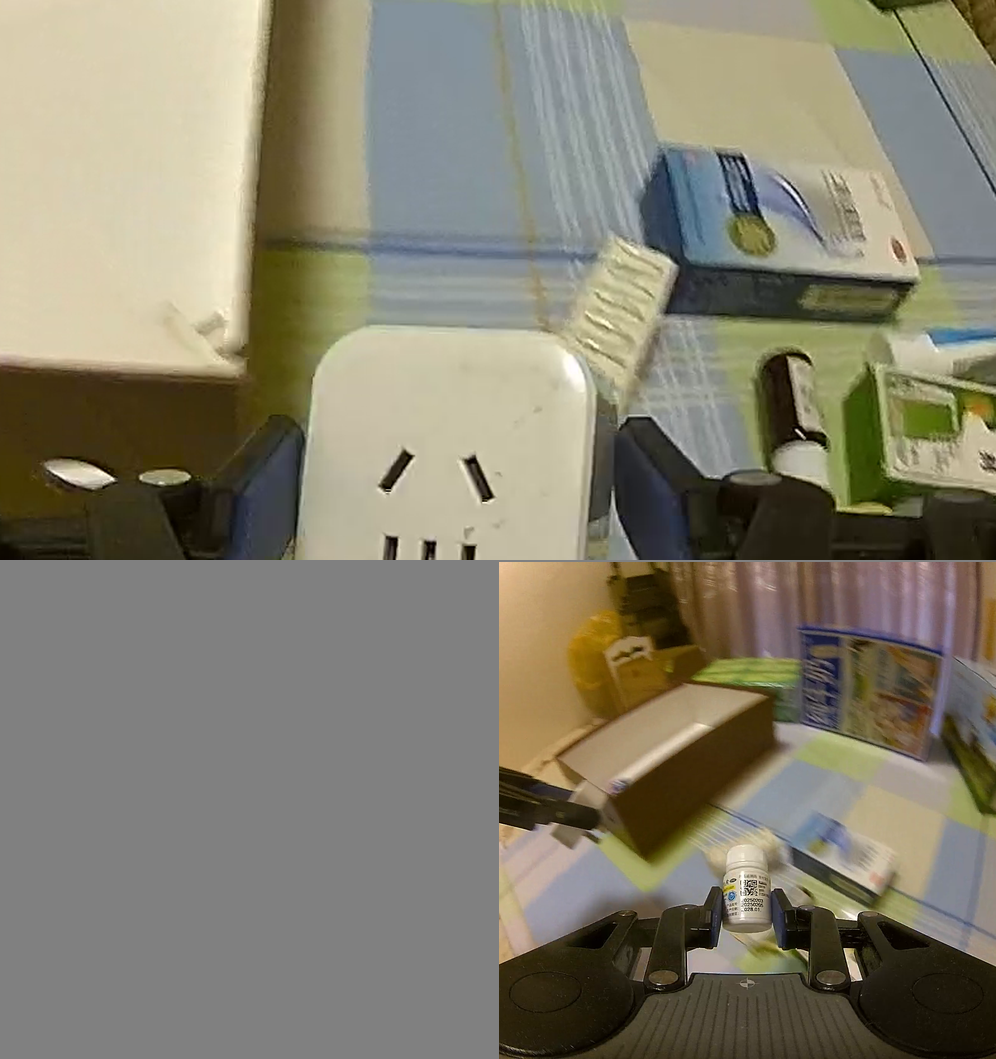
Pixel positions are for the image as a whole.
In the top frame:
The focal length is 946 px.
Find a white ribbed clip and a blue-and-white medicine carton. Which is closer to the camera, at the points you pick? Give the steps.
White ribbed clip: at (620, 309), depth ~ 34.3 cm
Blue-and-white medicine carton: at (785, 233), depth ~ 39.1 cm
Comparison: 34.3 < 39.1
Closer: white ribbed clip
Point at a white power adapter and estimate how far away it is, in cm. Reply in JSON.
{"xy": [443, 505], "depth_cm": 13.3}
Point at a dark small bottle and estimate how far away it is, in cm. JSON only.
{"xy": [791, 410], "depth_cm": 34.7}
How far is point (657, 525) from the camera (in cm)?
11.6
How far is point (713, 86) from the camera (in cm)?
51.3
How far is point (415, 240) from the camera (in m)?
0.401
